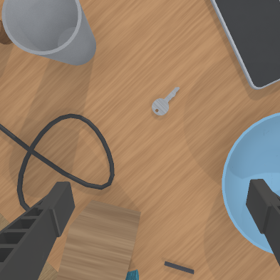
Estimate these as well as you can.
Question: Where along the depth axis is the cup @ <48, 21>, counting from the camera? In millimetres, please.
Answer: 228

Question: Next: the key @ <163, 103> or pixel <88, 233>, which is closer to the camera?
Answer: pixel <88, 233>

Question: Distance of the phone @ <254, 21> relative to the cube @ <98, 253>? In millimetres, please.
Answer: 303

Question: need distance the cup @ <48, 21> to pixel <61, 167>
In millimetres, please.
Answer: 170

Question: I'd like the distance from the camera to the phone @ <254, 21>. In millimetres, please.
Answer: 225

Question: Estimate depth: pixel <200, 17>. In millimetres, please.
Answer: 239

